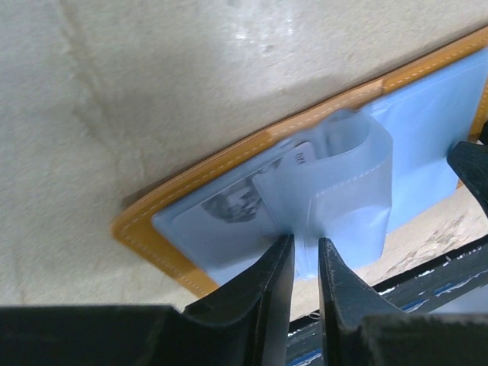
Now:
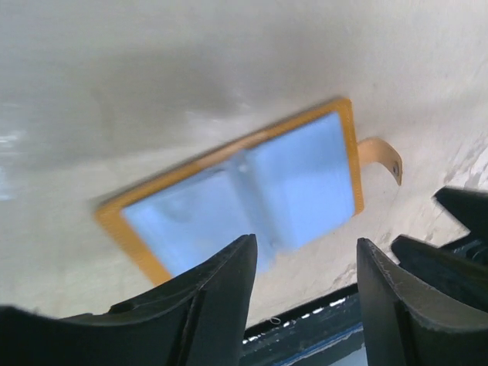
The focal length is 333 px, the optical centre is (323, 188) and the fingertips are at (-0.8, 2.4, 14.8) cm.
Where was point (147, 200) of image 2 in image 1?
[189, 198]
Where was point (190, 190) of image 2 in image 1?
[256, 174]
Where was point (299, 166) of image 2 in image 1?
[420, 129]
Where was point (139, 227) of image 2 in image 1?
[177, 236]
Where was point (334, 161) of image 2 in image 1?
[459, 123]
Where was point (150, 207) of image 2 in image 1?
[194, 207]
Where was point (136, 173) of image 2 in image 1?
[164, 161]
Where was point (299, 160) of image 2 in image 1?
[423, 119]
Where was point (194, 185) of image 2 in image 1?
[264, 167]
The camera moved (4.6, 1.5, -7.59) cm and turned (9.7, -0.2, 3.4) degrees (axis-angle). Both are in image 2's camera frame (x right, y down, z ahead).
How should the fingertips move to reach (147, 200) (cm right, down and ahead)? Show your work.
Match in image 1: (189, 198)
Lens distortion: small
Corrected for the turn = (189, 198) rotated by (-9.7, 0.2, -3.4) degrees = (190, 263)
Parallax in y = 263 - 200 = 63 px
Pixels from centre = 263 - 188 = 75 px
Depth = (focal length · move down - pixels from centre · move ahead) / parallax = (333 · 1.5 - 75 · (-7.59)) / 63 = (499.5 - (-569.25)) / 63 = 1068.75 / 63 = 17.0 cm
Right of the camera = (x - centre x) · depth / focal length = (147 - 323) · 17.0 / 333 = -9.0 cm
Down from the camera = (y - centre y) · depth / focal length = (200 - 188) · 17.0 / 333 = 0.6 cm
From the fingertips = (right, down, depth) - fingertips = (-9.0, 0.6, 17.0) - (-0.8, 2.4, 14.8) = (-8.2, -1.8, 2.2) cm
Between the fingers? no
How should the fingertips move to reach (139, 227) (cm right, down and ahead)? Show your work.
Match in image 1: (177, 236)
Lens distortion: small
Corrected for the turn = (177, 236) rotated by (-9.7, 0.2, -3.4) degrees = (177, 305)
Parallax in y = 305 - 227 = 78 px
Pixels from centre = 305 - 188 = 117 px
Depth = (focal length · move down - pixels from centre · move ahead) / parallax = (333 · 1.5 - 117 · (-7.59)) / 78 = (499.5 - (-888.03)) / 78 = 1387.53 / 78 = 17.8 cm
Right of the camera = (x - centre x) · depth / focal length = (139 - 323) · 17.8 / 333 = -9.8 cm
Down from the camera = (y - centre y) · depth / focal length = (227 - 188) · 17.8 / 333 = 2.1 cm
From the fingertips = (right, down, depth) - fingertips = (-9.8, 2.1, 17.8) - (-0.8, 2.4, 14.8) = (-9.0, -0.3, 3.0) cm
Between the fingers? no
